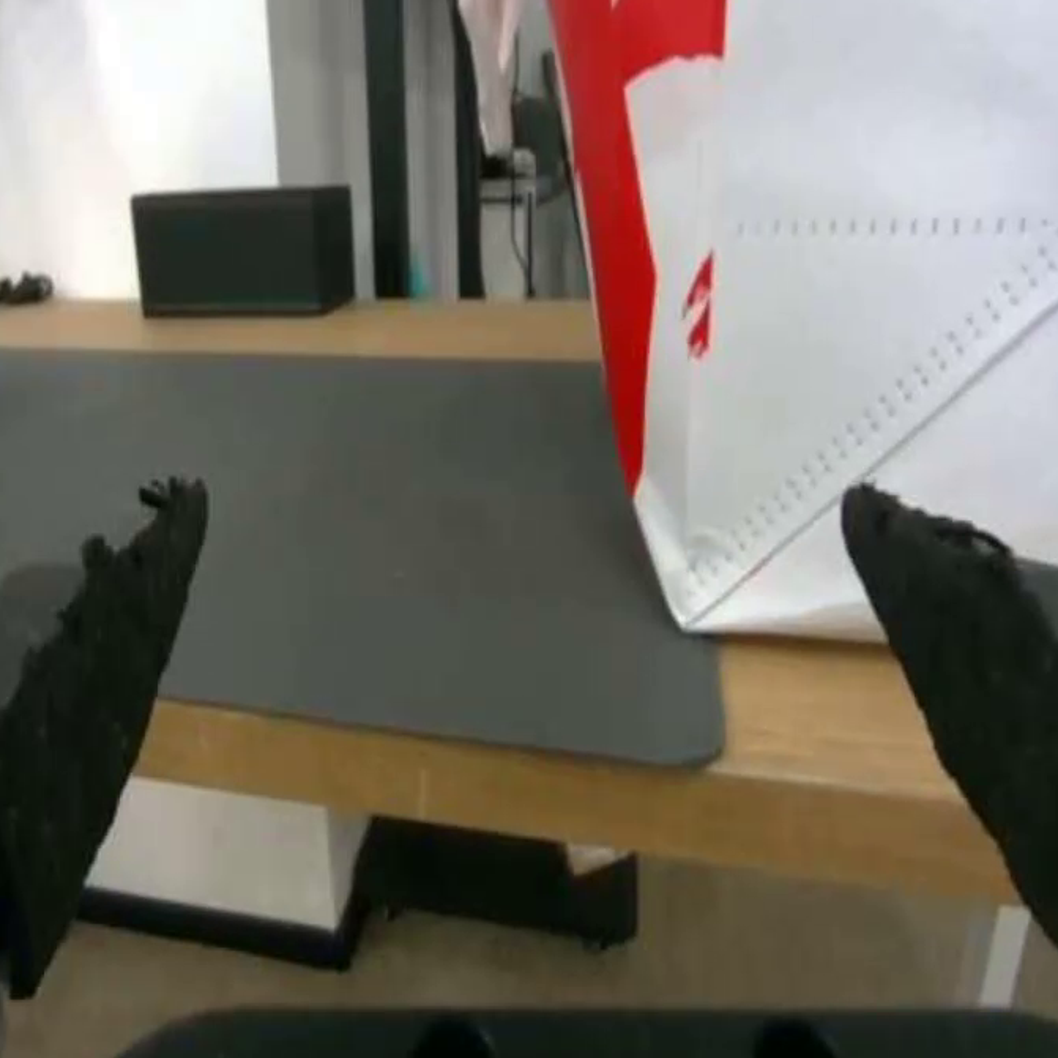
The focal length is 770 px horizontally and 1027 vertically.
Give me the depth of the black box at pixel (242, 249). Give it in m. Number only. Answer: 0.778
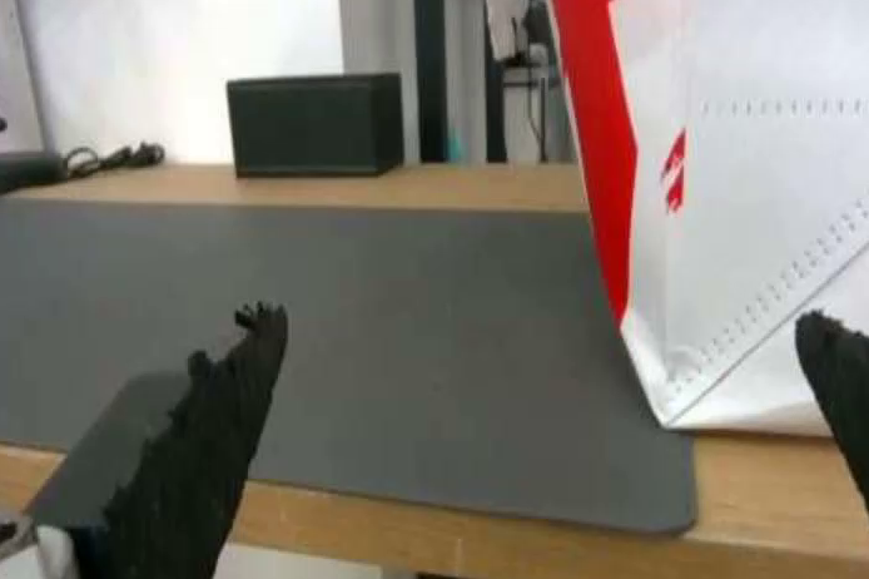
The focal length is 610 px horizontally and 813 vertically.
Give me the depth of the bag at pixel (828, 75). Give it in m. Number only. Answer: 0.210
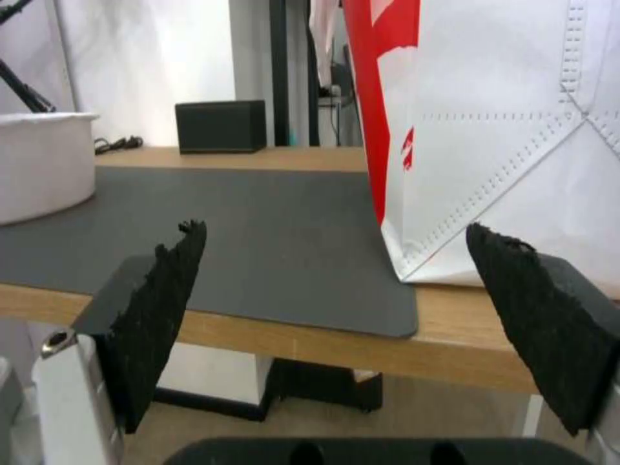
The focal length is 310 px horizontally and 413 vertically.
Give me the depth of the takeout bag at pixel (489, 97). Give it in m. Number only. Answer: 0.207
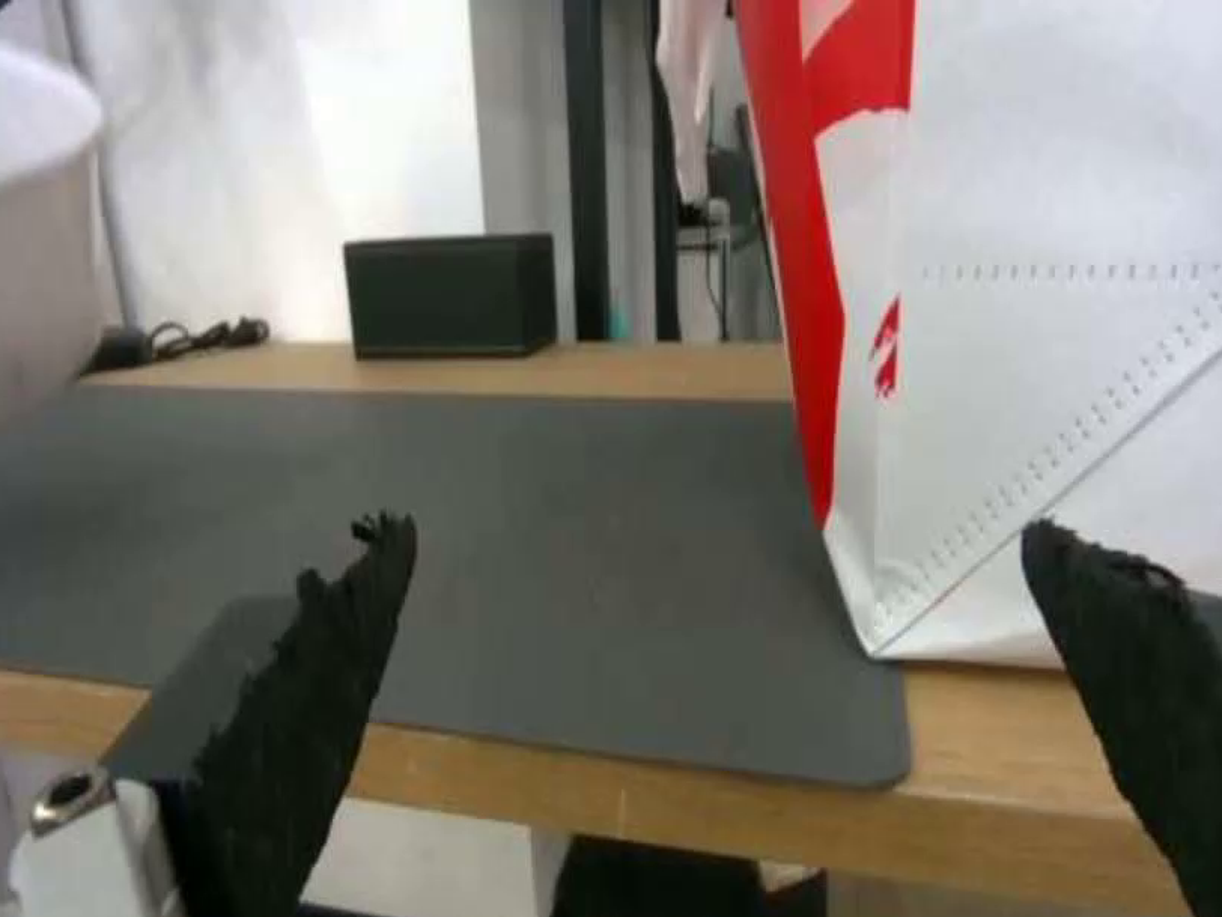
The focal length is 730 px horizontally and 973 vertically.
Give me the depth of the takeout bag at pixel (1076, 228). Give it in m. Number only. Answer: 0.207
